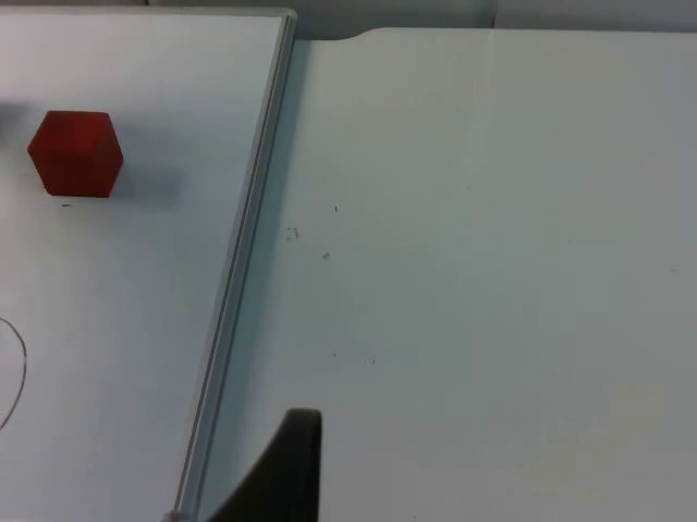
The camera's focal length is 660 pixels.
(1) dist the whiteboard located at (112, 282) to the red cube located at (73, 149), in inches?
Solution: 4.3 in or so.
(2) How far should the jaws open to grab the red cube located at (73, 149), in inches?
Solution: Just about 2.8 in.
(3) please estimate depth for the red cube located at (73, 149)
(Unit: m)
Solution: 0.509 m or so.
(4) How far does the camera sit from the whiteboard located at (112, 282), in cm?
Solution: About 49.2 cm.
